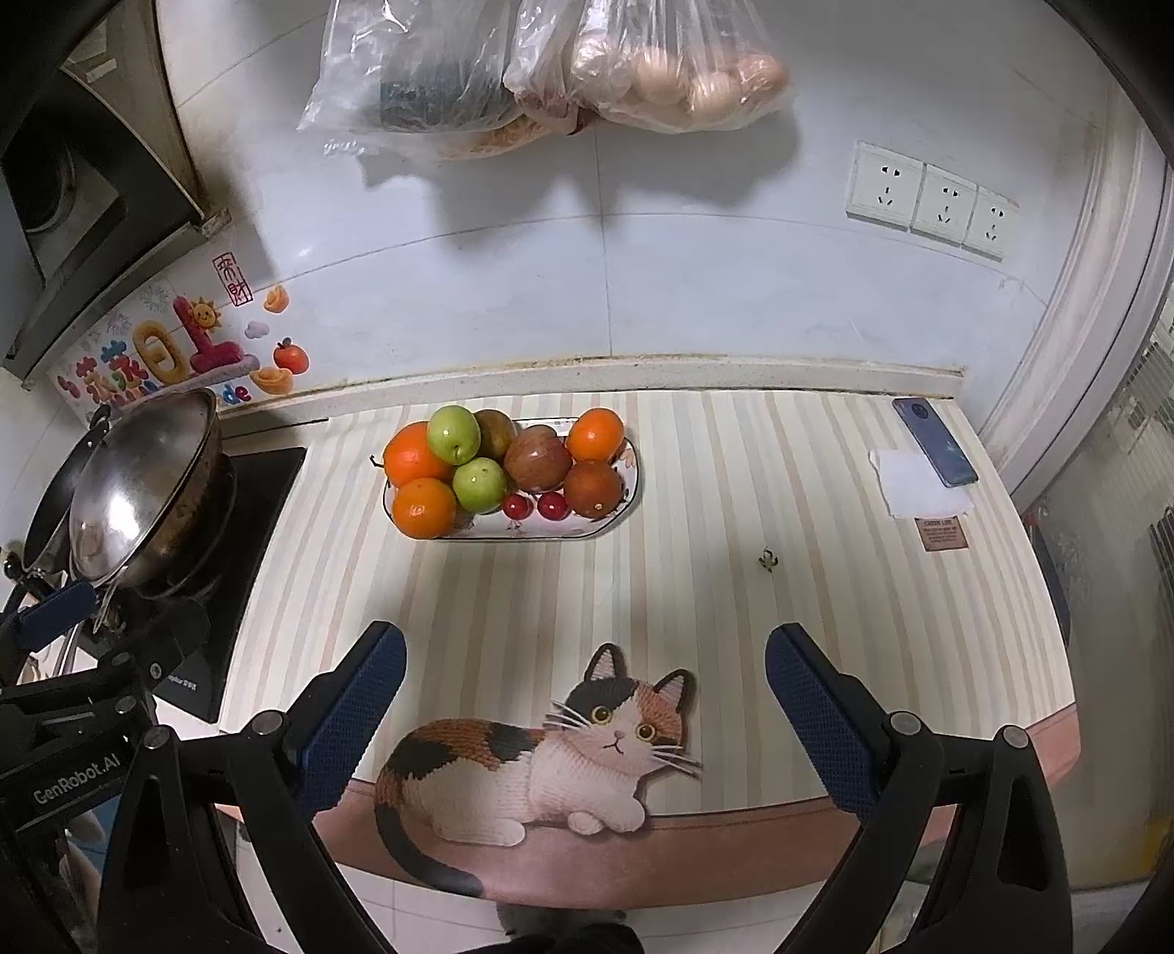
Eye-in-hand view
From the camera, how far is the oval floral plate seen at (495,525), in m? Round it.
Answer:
0.47 m
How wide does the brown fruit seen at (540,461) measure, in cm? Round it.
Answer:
6 cm
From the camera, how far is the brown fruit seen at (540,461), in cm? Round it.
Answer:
44 cm
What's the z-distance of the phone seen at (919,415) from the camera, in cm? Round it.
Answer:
51 cm
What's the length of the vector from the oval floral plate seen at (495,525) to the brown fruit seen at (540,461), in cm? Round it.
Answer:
8 cm
